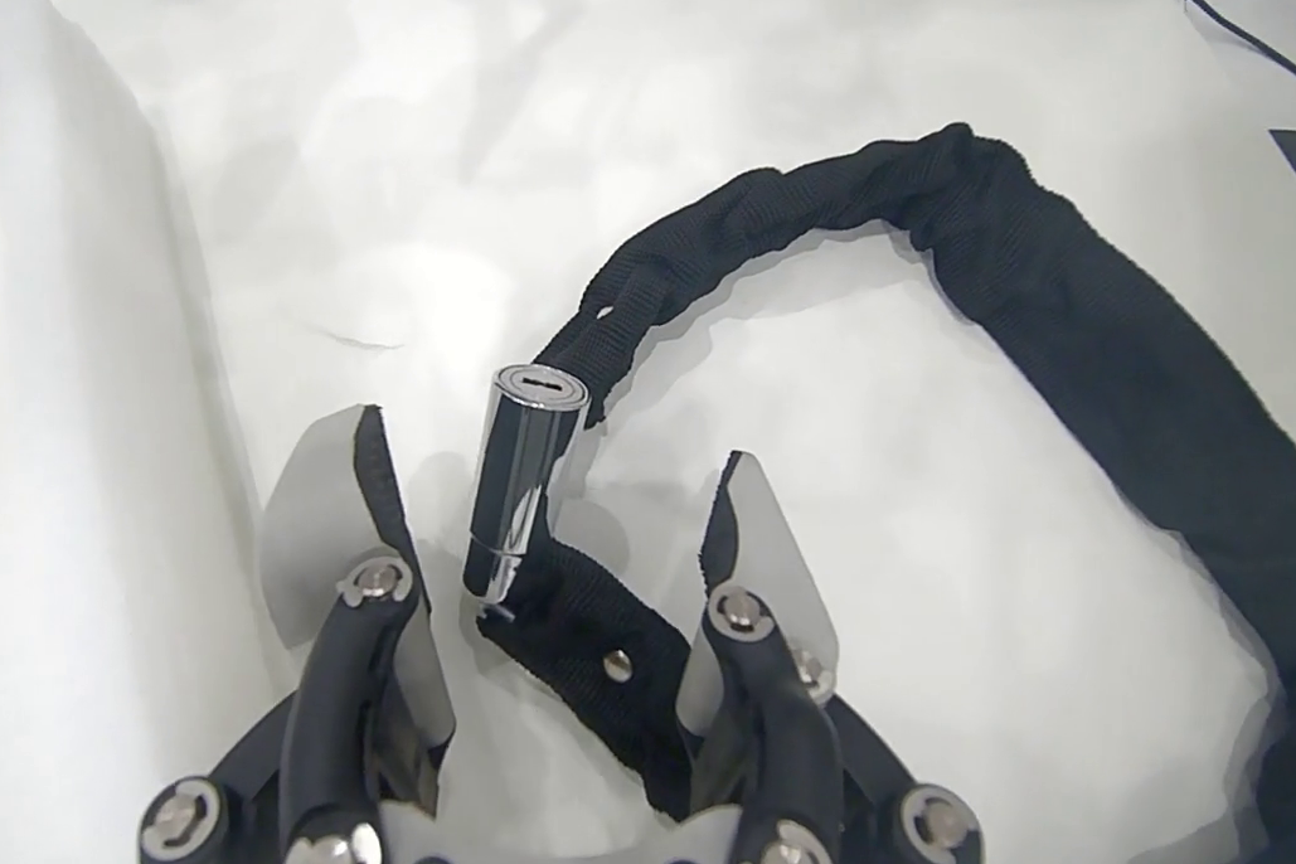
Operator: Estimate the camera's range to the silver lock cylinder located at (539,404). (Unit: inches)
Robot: 4.3 in
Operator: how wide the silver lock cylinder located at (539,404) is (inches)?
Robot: 0.7 in
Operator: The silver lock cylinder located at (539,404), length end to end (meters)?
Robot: 0.049 m
